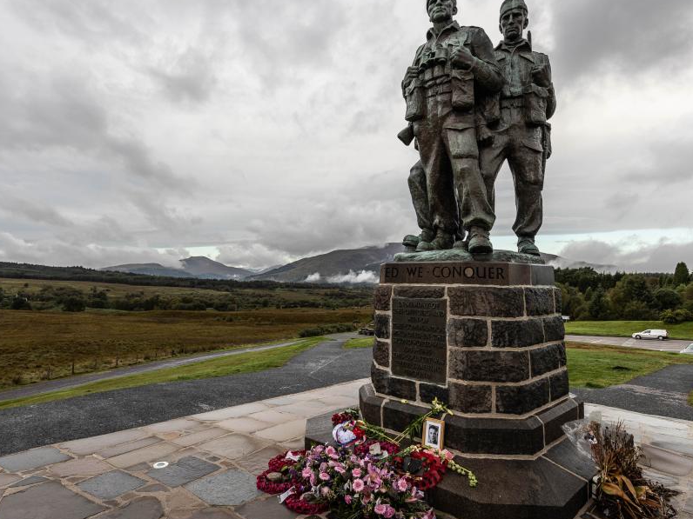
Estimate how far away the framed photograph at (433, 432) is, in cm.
407.8
